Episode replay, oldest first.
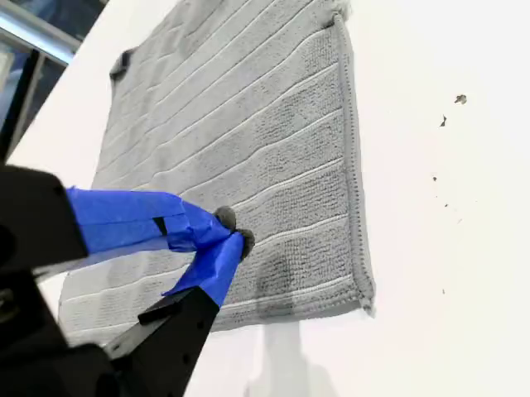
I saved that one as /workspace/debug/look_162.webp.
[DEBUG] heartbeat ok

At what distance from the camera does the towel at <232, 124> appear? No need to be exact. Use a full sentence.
The scene depth at the towel at <232, 124> is 9 inches.
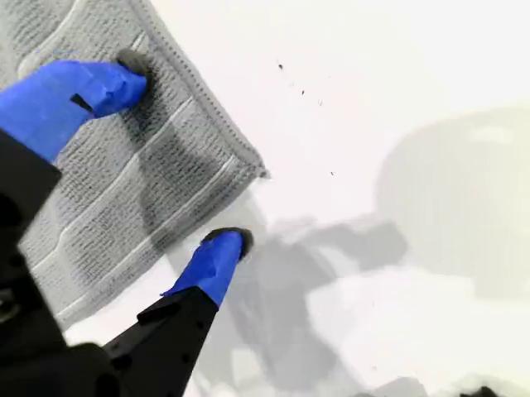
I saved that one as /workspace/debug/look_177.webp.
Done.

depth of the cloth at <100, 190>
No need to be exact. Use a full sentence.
Measured from the camera, the cloth at <100, 190> is 6 inches away.
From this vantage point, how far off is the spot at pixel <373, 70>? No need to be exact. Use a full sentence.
The estimated depth of the spot at pixel <373, 70> from the camera is 4 inches.
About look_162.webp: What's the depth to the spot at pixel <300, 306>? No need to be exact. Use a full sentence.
From where the picture was taken, the spot at pixel <300, 306> is about 6 inches away.
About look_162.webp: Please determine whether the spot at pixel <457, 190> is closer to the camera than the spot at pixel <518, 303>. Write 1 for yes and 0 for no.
0
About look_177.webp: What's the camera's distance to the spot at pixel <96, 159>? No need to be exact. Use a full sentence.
The spot at pixel <96, 159> is at a depth of 6 inches.
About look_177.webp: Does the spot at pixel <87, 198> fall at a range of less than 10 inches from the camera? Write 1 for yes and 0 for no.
1
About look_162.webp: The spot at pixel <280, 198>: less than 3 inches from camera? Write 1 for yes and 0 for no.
0
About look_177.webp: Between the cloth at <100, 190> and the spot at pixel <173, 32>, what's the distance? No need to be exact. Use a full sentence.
The straight-line distance between the cloth at <100, 190> and the spot at pixel <173, 32> is 3 inches.
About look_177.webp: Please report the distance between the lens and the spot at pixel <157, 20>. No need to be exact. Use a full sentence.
Looking through the camera, the spot at pixel <157, 20> is about 5 inches away.
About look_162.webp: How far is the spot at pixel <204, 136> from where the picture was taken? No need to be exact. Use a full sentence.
Judging by eye, the spot at pixel <204, 136> is 10 inches from the camera.
